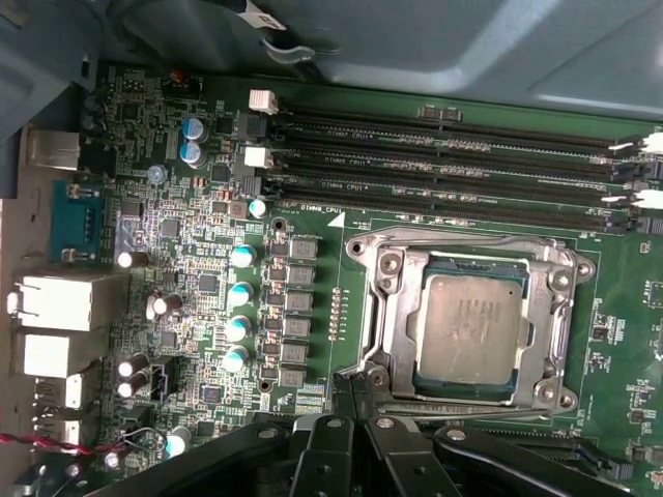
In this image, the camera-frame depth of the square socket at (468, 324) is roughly 163 millimetres.
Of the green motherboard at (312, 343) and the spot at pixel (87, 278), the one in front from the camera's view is the spot at pixel (87, 278).
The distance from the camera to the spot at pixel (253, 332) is 170 millimetres.
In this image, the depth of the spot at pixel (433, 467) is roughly 87 millimetres.
